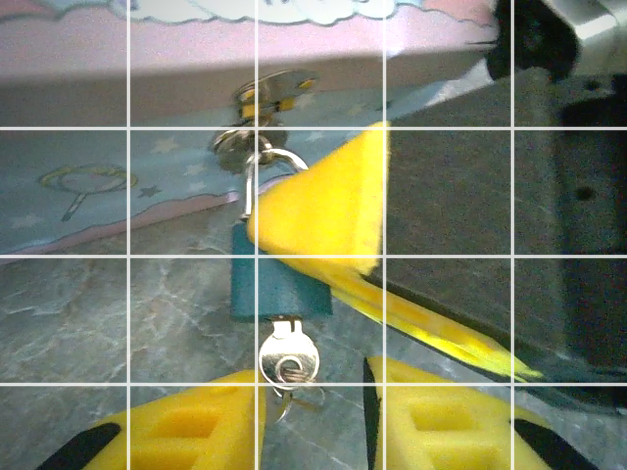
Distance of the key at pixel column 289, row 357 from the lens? 9.1 cm
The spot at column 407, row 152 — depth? 7.9 cm
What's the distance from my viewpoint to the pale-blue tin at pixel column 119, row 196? 10.2 cm
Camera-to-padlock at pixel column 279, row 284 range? 8.9 cm
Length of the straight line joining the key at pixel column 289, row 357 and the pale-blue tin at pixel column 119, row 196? 6.2 cm
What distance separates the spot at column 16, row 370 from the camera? 10.0 cm
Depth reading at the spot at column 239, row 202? 14.6 cm
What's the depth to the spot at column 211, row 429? 7.0 cm
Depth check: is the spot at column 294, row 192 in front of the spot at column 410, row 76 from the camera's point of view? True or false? True
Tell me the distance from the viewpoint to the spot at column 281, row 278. 9.0 cm
